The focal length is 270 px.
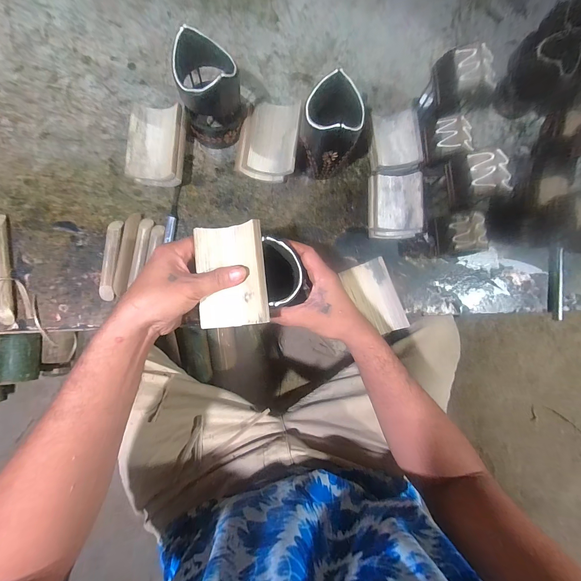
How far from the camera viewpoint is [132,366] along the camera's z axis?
275 mm

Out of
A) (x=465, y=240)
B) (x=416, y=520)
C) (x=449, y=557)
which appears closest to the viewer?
(x=449, y=557)

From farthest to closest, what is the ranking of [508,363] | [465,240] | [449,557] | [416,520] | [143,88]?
[508,363] > [143,88] > [465,240] > [416,520] > [449,557]

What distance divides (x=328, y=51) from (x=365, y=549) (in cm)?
68.1

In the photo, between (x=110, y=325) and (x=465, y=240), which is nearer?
(x=110, y=325)

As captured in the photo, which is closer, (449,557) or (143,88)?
(449,557)

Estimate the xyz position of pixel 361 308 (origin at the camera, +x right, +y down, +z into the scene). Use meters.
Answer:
(0.112, 0.028, 0.436)

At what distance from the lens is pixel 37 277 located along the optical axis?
0.395m

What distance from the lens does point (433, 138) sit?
42.1cm

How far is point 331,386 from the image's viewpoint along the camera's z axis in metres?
0.534

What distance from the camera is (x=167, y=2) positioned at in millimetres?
456

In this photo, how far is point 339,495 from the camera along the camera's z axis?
0.328 metres

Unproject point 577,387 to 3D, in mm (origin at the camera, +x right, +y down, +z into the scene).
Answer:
(912, 309, 880)

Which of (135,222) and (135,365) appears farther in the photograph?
(135,222)

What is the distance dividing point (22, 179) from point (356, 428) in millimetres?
642

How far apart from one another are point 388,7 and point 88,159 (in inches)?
22.34

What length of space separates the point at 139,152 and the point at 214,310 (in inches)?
11.23

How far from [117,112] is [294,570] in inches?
24.43

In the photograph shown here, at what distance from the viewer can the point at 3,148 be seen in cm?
40.9

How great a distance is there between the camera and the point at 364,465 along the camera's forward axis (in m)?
0.426

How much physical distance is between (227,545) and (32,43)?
29.31 inches

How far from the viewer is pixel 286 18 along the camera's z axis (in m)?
0.474

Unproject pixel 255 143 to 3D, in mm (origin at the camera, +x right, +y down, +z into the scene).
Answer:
(-53, -226, 422)
